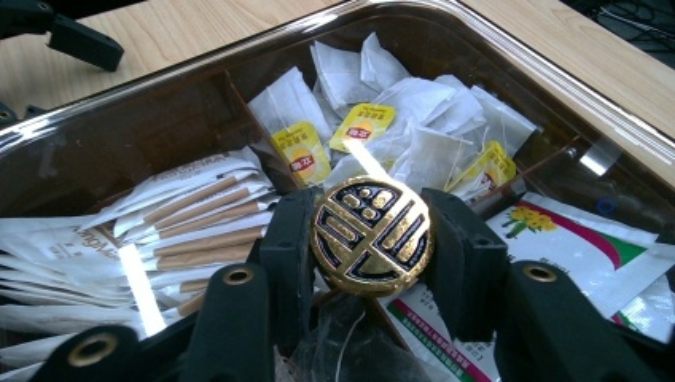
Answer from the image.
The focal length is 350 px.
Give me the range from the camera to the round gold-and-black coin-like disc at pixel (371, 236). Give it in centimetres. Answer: 9 centimetres
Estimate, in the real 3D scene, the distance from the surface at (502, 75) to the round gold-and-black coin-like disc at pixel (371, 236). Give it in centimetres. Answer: 14 centimetres
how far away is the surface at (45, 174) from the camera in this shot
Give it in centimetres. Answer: 16 centimetres
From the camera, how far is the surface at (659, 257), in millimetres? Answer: 134 millimetres
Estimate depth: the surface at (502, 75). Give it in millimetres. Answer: 181 millimetres
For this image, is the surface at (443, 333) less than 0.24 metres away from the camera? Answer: yes
